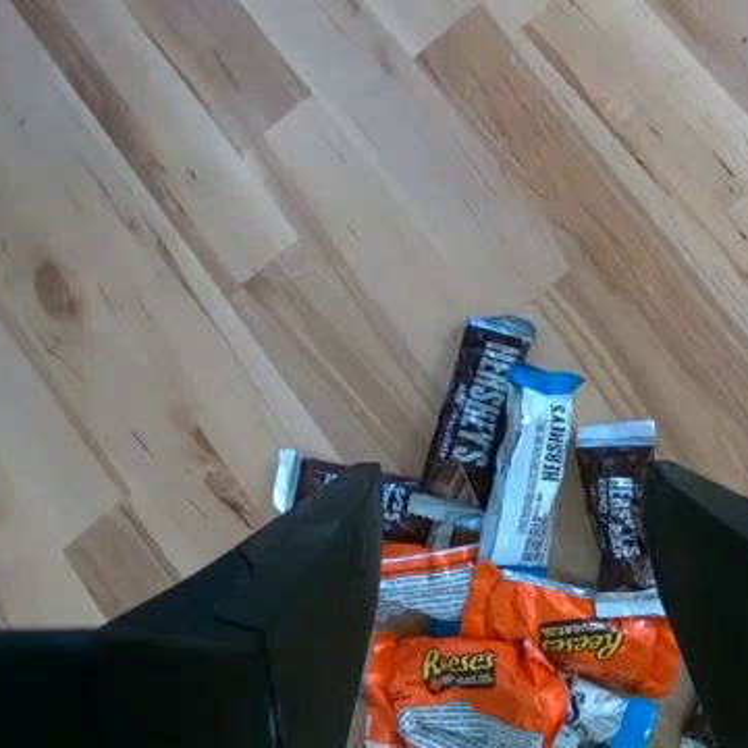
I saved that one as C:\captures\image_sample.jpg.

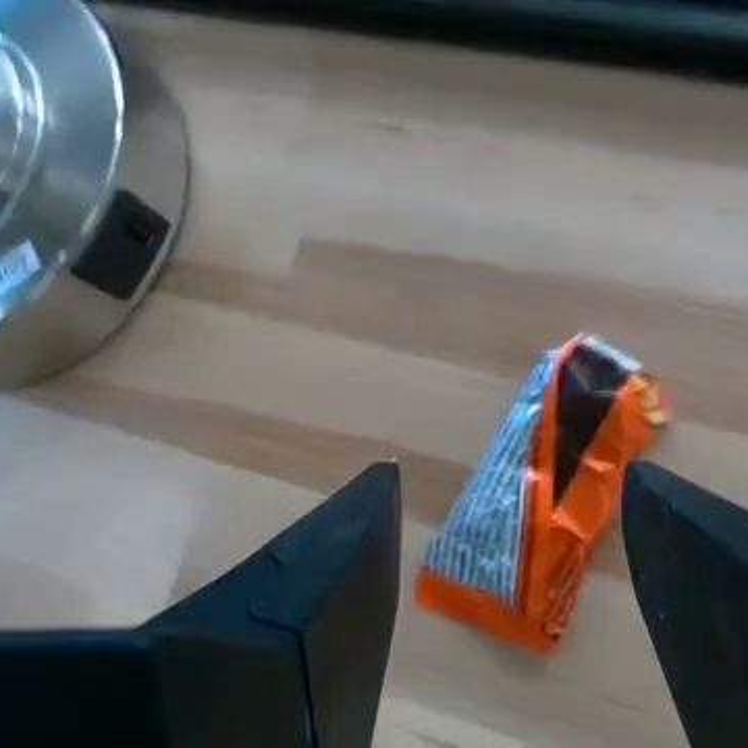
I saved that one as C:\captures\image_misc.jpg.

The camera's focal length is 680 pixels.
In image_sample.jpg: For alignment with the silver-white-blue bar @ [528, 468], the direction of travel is right.
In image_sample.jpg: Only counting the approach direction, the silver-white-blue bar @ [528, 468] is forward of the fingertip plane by 5 in.
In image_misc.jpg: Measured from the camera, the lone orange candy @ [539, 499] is 6 in away.
